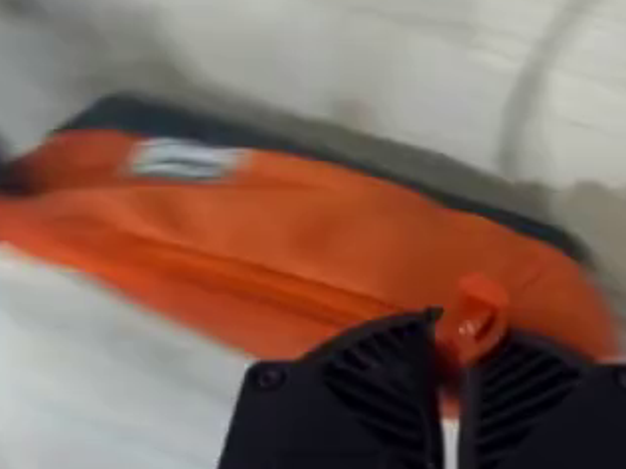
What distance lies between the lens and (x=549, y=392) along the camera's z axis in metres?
0.156

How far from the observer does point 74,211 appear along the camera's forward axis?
27.5 centimetres

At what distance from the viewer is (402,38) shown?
0.290 meters

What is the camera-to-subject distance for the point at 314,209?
250 millimetres

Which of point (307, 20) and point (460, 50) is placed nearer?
point (460, 50)

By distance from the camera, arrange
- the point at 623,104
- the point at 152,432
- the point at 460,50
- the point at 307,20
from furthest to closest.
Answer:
1. the point at 152,432
2. the point at 307,20
3. the point at 460,50
4. the point at 623,104

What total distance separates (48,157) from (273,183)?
0.313 ft

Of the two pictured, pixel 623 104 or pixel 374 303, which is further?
pixel 623 104

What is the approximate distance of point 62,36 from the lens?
0.358 metres

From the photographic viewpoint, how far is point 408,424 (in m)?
0.156

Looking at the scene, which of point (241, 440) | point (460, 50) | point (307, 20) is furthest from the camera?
point (307, 20)

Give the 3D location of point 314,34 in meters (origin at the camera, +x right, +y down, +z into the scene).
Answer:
(0.002, -0.081, 0.305)

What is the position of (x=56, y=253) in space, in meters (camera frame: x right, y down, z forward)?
(-0.087, 0.007, 0.271)

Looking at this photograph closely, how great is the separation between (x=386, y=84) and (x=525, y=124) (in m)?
0.059

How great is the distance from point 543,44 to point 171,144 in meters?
0.150

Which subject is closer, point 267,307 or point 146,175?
point 267,307

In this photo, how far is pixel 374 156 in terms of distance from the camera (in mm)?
310

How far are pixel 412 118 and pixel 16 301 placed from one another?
24.6cm

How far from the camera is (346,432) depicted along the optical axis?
14.7 centimetres

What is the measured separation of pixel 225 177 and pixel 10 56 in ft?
0.510

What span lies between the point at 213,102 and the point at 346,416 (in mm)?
213

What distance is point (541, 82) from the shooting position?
272 millimetres

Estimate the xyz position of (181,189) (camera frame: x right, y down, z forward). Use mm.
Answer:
(-45, -15, 268)
